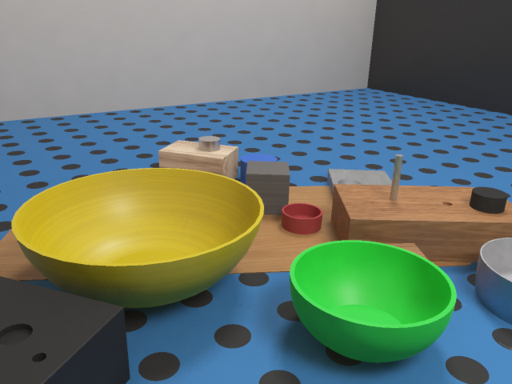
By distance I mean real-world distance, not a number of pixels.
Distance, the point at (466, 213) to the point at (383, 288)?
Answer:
13 cm
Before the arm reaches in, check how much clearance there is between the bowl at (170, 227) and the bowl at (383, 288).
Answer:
4 cm
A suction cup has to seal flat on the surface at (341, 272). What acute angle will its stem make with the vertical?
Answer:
64°
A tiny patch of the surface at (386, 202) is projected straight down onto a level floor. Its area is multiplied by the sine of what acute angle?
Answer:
89°
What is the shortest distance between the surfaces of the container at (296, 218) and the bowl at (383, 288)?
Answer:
11 cm
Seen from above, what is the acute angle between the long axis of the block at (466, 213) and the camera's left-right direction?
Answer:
0°
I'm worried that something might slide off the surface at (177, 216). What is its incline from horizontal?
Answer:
46°
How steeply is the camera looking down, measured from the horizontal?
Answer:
21°
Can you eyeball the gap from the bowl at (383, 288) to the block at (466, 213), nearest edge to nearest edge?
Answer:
5 cm
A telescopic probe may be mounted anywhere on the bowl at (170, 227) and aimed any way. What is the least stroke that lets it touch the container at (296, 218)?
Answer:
7 cm
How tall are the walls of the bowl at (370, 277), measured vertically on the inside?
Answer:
4 cm
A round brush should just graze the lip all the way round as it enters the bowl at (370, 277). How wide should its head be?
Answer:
10 cm
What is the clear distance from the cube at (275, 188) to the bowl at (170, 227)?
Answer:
6 cm
